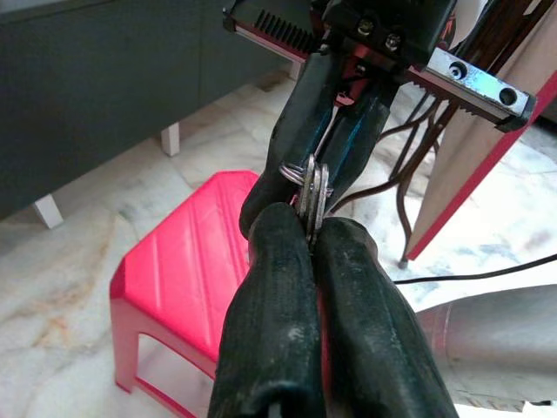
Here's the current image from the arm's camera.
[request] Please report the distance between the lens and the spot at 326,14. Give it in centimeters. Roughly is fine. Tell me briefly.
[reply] Looks like 12 cm.
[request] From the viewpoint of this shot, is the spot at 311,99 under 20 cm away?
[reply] Yes.
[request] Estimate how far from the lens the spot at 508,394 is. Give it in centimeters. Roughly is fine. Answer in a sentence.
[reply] I'd say 29 cm.
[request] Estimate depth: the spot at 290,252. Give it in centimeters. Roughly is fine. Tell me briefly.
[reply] 7 cm, roughly.
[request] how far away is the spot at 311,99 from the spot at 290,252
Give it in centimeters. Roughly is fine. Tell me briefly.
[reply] Estimated: 7 cm.
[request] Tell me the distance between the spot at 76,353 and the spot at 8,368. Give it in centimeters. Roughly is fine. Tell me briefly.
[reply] Estimated: 12 cm.
